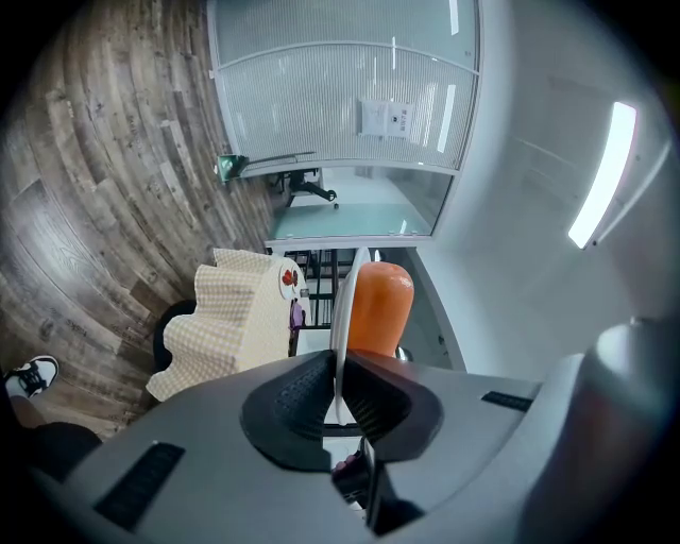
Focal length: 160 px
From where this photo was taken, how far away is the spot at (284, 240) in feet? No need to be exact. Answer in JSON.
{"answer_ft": 6}
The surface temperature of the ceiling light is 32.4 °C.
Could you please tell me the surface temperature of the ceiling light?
The surface temperature of the ceiling light is 32.4 °C.
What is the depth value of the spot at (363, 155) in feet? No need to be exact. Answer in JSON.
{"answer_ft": 4}
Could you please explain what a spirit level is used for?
A spirit level is used to check whether a surface is perfectly horizontal or vertical.
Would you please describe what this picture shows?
A gripper holds a thin, pale object beside a rounded orange item, with a cloth-covered table, a wood-look floor and a glass-partitioned office in view.
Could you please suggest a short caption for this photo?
Gripper at work in an office
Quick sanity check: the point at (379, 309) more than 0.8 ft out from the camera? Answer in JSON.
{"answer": false}
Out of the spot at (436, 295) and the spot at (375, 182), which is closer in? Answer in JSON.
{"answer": "spot at (436, 295)"}
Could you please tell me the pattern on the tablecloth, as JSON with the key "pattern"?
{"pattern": "checked"}
